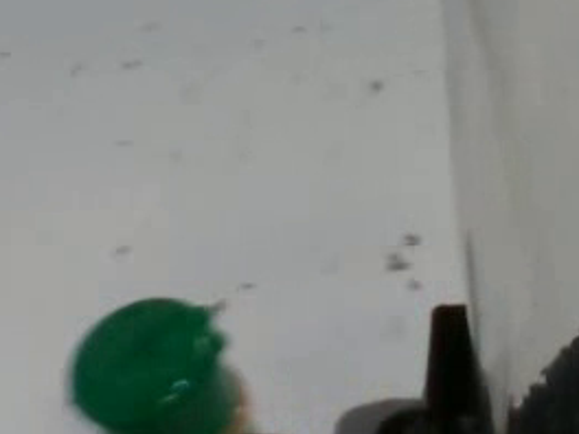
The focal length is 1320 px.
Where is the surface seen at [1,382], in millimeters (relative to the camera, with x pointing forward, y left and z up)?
(469, 97, -56)

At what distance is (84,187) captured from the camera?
525 mm

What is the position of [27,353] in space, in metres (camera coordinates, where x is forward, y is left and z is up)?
(0.474, 0.090, -0.047)

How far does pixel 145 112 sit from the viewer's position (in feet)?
1.793

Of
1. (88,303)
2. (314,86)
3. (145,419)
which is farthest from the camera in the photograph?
(314,86)

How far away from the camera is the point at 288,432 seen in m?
0.421

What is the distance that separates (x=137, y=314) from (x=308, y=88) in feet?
0.717

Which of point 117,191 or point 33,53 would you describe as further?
point 33,53

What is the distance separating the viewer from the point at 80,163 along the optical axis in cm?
53.6

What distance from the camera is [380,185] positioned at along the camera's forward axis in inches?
19.03

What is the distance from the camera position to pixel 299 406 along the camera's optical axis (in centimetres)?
42.7

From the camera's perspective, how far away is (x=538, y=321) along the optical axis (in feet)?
0.476

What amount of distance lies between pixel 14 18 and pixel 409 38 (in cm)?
19.2

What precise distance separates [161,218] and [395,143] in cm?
9.2

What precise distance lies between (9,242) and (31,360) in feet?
0.201

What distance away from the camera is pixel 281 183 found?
49.8cm

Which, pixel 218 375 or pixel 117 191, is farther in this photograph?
pixel 117 191

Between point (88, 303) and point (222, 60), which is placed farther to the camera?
point (222, 60)

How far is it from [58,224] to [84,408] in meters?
0.206

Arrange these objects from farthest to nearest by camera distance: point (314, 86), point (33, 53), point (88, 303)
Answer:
point (33, 53) → point (314, 86) → point (88, 303)

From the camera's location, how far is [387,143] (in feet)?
1.632

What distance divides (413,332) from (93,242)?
0.444 feet

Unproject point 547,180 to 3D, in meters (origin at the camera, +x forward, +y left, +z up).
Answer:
(0.132, -0.026, 0.004)
